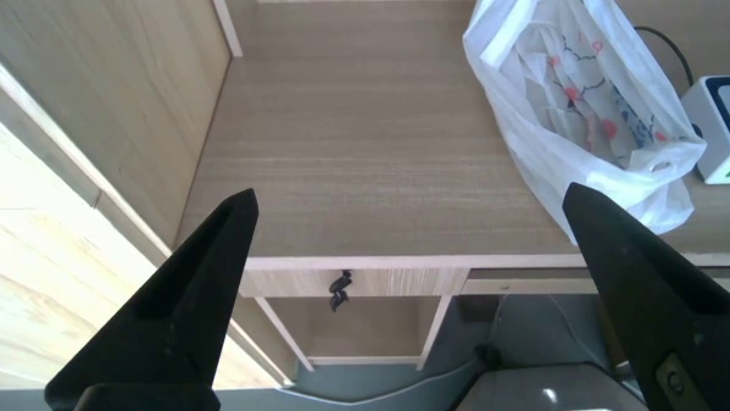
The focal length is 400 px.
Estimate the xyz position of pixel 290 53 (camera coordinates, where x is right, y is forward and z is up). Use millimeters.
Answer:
(-107, 588, 219)

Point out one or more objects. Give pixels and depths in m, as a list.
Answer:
- counter [346, 149]: 0.481 m
- shopping bag [591, 100]: 0.496 m

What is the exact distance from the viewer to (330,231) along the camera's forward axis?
417 millimetres

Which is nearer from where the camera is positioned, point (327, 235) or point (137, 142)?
point (137, 142)

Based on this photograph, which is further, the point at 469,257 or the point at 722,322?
the point at 469,257

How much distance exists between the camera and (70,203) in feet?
0.975

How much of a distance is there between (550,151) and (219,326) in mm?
345

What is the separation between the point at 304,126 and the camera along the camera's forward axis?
504 mm

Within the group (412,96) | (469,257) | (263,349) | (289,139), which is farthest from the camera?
(263,349)

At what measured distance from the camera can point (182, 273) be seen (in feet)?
0.293

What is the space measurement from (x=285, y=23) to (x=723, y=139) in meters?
0.584

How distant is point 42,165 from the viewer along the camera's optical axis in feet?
0.862

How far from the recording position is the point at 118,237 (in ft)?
1.109

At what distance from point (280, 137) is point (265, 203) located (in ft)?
0.319

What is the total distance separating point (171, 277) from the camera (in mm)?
88

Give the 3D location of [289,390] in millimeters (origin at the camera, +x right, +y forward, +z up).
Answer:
(-186, 979, -459)

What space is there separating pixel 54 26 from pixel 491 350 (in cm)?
104.2

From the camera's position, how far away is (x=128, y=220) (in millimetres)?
344
